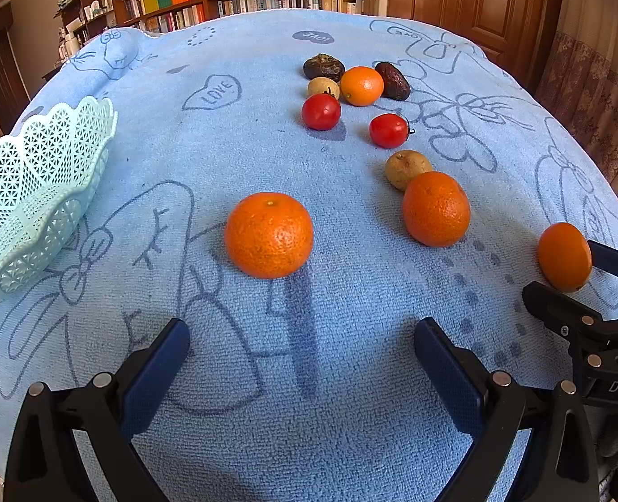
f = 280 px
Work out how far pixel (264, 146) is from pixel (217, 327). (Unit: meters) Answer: 0.127 meters
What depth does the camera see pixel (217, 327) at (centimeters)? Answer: 11.0 centimeters
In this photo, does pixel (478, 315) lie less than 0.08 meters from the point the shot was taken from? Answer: No
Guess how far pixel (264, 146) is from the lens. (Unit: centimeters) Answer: 18.0 centimeters
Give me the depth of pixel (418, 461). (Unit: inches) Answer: 3.1 inches
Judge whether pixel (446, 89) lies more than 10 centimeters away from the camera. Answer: Yes
